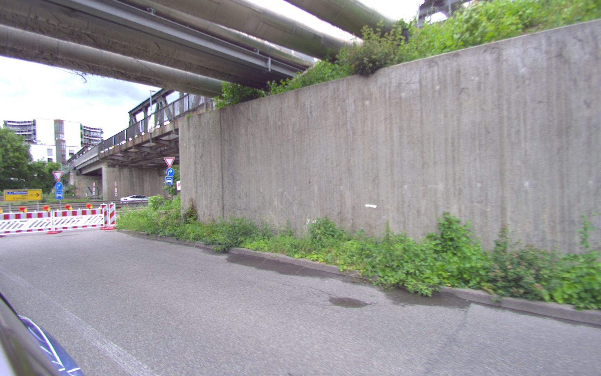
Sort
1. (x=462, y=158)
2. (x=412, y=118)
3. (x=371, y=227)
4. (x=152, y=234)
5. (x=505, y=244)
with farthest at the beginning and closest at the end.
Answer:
(x=152, y=234), (x=371, y=227), (x=412, y=118), (x=462, y=158), (x=505, y=244)

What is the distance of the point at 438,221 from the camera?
5706 mm

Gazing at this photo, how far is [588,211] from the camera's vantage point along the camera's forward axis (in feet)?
14.6

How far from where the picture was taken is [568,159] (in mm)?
4535

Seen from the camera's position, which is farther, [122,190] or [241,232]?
[122,190]

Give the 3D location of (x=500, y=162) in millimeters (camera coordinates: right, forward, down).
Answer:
(3339, 5106, -388)

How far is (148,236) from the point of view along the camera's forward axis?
1066 centimetres

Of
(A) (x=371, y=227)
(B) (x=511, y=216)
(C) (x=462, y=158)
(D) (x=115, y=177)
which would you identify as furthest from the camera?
(D) (x=115, y=177)

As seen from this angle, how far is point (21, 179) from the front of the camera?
61.1 m

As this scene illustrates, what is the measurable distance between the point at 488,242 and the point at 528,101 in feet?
7.26

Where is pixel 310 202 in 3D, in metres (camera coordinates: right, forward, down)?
(0.37, 7.71, 0.38)

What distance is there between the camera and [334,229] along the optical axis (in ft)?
22.8

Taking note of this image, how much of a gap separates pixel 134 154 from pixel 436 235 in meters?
35.5

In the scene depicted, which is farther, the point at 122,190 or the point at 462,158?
the point at 122,190

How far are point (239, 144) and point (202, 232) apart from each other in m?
2.79

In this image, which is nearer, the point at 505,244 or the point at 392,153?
the point at 505,244

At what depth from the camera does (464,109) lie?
17.7 ft

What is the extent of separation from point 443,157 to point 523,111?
1.35 metres

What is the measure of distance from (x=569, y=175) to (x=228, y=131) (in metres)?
8.30

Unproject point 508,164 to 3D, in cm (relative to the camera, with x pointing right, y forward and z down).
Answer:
(343, 504, -35)

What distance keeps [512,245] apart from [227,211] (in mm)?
7618

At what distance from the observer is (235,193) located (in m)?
9.80

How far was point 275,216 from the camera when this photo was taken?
8.60 m
